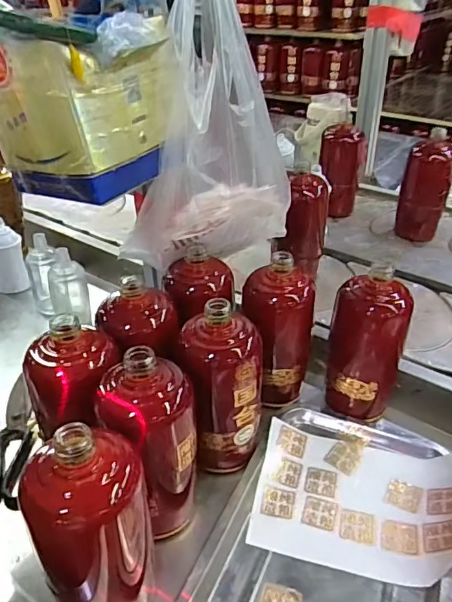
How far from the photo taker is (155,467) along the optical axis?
1.401 ft

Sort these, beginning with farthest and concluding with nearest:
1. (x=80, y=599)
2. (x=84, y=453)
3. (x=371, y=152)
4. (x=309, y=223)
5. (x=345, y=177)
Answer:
(x=371, y=152) > (x=345, y=177) > (x=309, y=223) > (x=80, y=599) > (x=84, y=453)

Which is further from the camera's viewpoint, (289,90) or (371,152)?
(289,90)

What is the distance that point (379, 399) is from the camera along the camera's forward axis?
579mm

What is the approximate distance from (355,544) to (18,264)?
2.108ft

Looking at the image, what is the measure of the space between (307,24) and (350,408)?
1.572 metres

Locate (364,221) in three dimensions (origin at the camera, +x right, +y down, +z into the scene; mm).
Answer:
(284, -162, 1005)

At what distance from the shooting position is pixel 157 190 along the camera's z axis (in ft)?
1.774

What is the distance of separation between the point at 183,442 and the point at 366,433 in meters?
0.251

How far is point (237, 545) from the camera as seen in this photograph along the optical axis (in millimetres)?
448

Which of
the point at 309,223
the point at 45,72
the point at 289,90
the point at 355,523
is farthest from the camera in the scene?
the point at 289,90

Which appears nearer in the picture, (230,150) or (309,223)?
(230,150)

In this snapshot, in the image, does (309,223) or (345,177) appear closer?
(309,223)

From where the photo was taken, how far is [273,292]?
0.549 meters

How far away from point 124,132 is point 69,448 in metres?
0.288

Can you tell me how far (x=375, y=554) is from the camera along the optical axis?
44.7cm

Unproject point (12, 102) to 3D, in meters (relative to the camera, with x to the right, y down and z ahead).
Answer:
(-0.181, -0.169, 0.427)

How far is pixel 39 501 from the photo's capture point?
0.320 meters

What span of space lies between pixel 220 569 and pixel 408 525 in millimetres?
189

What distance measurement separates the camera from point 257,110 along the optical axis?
0.508 meters

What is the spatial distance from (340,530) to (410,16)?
99.8cm

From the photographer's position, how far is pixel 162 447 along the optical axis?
0.421 metres

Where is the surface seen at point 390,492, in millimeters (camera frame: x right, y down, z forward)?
(172, 200, 504)
